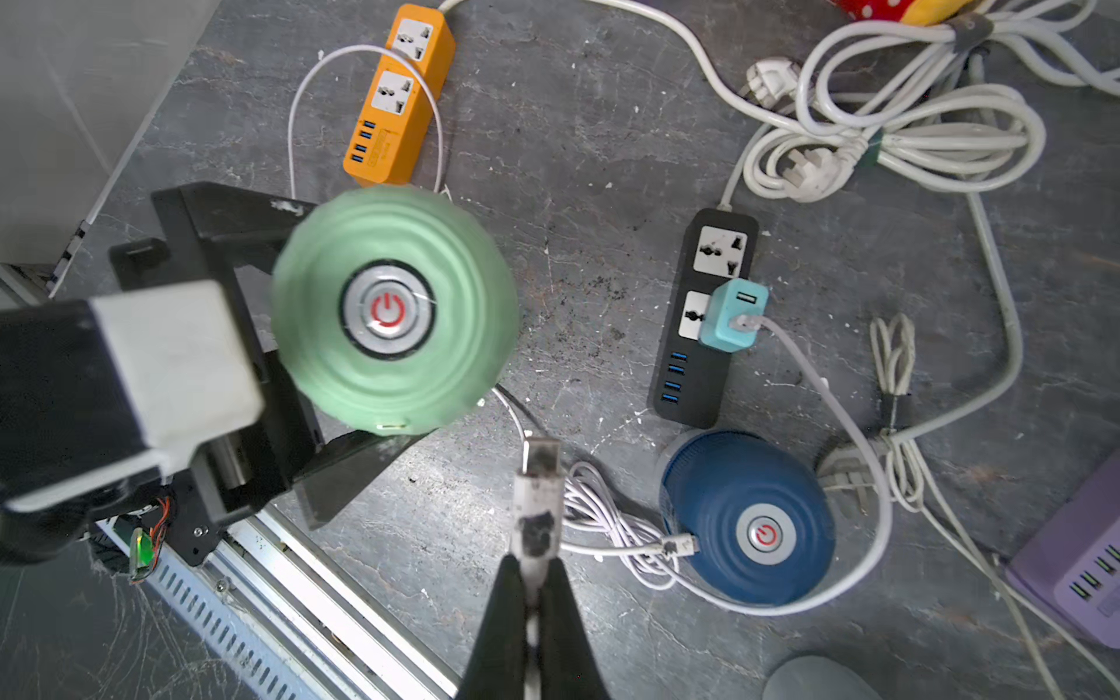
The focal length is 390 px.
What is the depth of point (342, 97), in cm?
39.9
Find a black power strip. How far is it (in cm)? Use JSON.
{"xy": [721, 237], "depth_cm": 30.5}
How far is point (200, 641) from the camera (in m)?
0.376
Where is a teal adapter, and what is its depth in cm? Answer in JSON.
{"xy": [729, 331], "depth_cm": 25.6}
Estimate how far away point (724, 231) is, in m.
0.304
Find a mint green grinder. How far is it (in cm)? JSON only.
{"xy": [394, 293], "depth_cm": 12.2}
